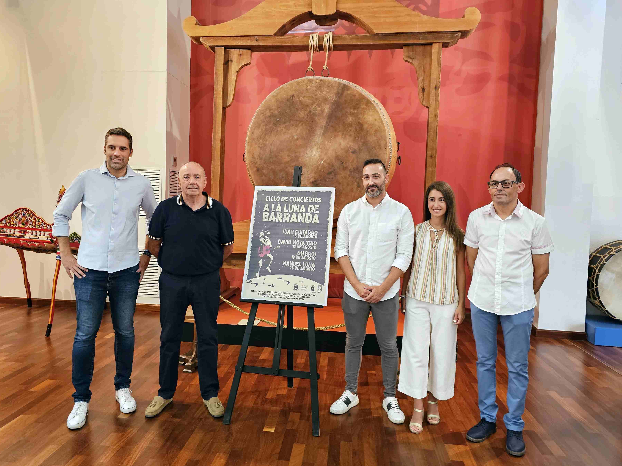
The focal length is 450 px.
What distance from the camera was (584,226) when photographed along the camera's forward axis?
406cm

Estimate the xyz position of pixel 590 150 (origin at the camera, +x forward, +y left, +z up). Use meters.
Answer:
(4.04, -2.50, 0.74)

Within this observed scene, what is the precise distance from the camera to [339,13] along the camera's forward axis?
10.4 feet

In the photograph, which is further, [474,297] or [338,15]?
[338,15]

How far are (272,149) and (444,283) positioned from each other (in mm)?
1596

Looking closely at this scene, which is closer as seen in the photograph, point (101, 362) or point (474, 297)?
point (474, 297)

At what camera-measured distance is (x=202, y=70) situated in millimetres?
5027

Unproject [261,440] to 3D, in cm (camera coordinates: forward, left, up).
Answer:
(223, 24, -102)

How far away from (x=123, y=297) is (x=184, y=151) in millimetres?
2888

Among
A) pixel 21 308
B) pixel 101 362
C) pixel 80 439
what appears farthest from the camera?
pixel 21 308

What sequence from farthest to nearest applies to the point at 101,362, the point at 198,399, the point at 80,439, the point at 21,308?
the point at 21,308 → the point at 101,362 → the point at 198,399 → the point at 80,439

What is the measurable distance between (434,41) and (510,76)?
189 cm

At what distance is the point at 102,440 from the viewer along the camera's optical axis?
218 centimetres

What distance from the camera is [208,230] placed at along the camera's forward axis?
7.86ft

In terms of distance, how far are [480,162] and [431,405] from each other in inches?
115

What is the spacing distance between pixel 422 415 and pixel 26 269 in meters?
4.16

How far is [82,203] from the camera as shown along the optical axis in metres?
2.40

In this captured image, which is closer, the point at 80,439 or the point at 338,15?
the point at 80,439

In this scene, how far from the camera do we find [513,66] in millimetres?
4533

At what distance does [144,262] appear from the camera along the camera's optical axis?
98.9 inches

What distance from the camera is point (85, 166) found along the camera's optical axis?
15.3 ft

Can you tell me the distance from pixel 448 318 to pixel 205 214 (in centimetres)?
138

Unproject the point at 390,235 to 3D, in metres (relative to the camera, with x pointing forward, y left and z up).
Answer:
(2.43, -0.43, -0.01)
